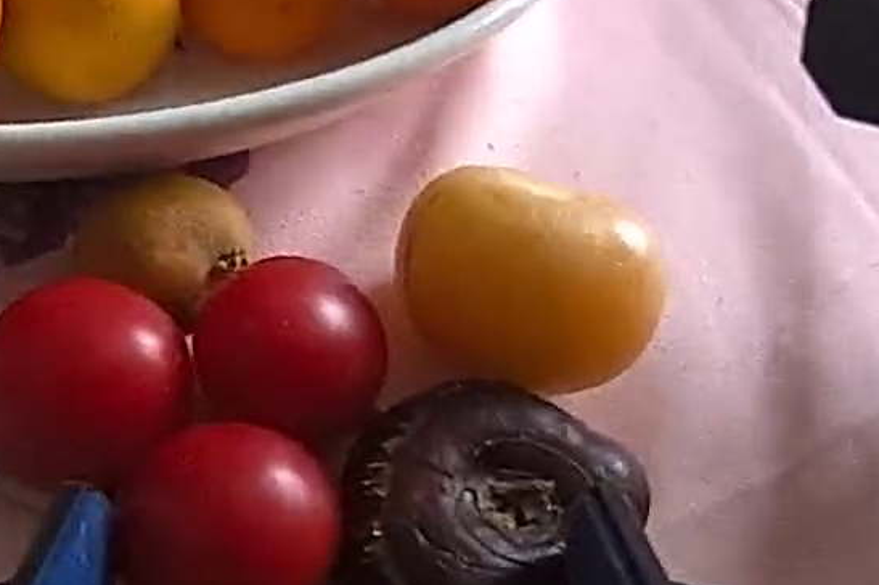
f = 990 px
In the photo, the small brownish fruit at (164, 243) appears, relative to the yellow tomato at (531, 278), more to the left.
With respect to the dark wrinkled fruit at (478, 527), the small brownish fruit at (164, 243) is positioned to the left in the frame.
To place the yellow tomato at (531, 278) at the red tomato at (228, 532), the robot would have to move it horizontally to the left in the image.
In image terms, the vertical direction the dark wrinkled fruit at (478, 527) must move to reach the small brownish fruit at (164, 243) is up.
Considering only the image's vertical axis, the way the yellow tomato at (531, 278) lies from the red tomato at (228, 532) is up.
